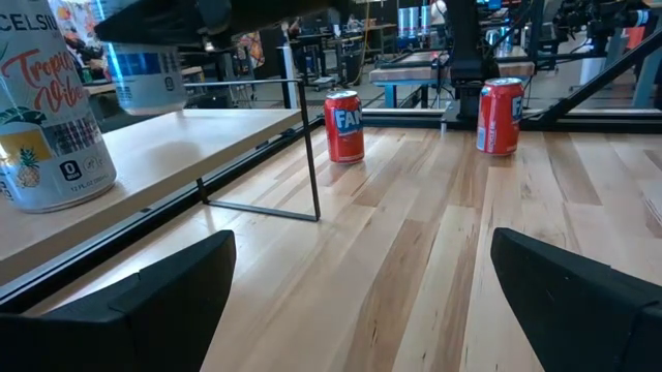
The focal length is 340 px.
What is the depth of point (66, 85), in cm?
18.1
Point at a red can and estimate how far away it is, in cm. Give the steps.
Position in the image: (502, 93)
Edges: (496, 154), (503, 77)
Span in pixels = √((503 - 496)² + (154 - 77)²) = 77 px
Real span ≈ 12.6 cm
Distance from the camera = focal length × real span / span in pixels = 340 × 12.6 / 77 = 55.6 cm
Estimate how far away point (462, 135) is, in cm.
69.6
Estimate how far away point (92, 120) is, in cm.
19.9
